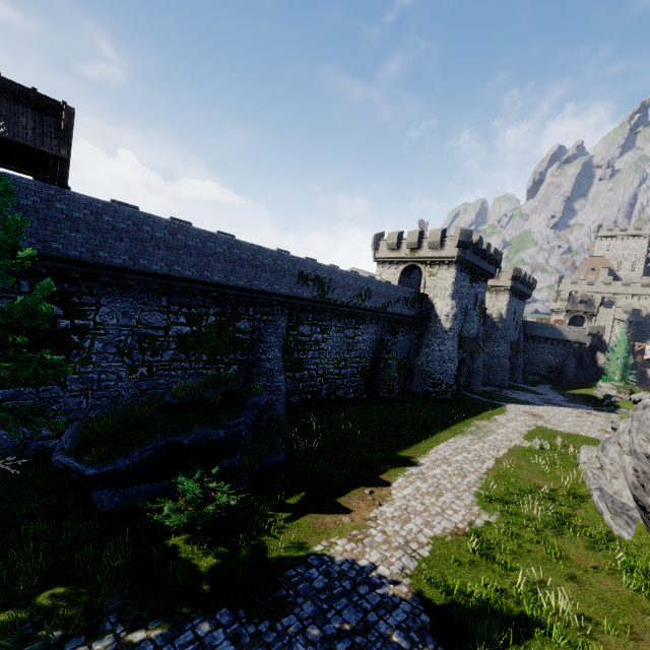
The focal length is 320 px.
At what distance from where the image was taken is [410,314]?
3238cm

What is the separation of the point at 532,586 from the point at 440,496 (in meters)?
4.42

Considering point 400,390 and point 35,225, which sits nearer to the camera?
point 35,225

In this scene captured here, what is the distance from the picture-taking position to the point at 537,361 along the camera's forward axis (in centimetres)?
5919

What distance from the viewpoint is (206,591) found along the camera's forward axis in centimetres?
761

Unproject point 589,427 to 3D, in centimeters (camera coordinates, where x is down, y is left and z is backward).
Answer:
(886, -2296, -2820)

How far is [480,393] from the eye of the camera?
38.6 meters

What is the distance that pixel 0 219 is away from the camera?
595 centimetres

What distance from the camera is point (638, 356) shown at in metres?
68.1

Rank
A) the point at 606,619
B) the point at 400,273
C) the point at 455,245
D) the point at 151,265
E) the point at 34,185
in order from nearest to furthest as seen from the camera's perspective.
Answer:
the point at 606,619 → the point at 34,185 → the point at 151,265 → the point at 455,245 → the point at 400,273

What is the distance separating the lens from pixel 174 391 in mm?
12891

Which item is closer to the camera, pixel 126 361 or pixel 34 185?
pixel 34 185

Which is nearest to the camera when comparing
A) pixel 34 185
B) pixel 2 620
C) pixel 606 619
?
pixel 2 620

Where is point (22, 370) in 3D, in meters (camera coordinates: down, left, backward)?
(0.84, 5.64, -6.06)

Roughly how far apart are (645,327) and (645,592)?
274ft

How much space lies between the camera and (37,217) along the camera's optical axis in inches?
466

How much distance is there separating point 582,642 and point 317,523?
7.18m

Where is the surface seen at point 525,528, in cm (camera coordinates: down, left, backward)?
(737, -726, -1176)

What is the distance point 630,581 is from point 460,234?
2796 cm

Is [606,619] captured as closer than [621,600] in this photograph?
Yes

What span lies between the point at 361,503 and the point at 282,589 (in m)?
5.16

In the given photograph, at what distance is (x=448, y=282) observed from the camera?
3316 cm

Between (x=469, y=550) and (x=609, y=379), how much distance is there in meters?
53.3
